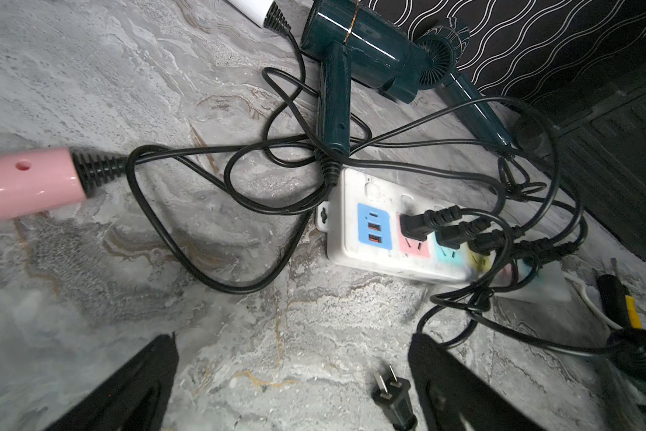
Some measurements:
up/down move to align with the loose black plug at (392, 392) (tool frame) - 10.9 centimeters down.
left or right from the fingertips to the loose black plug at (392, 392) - Right.
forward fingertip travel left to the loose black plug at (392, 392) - 4.4 centimeters.
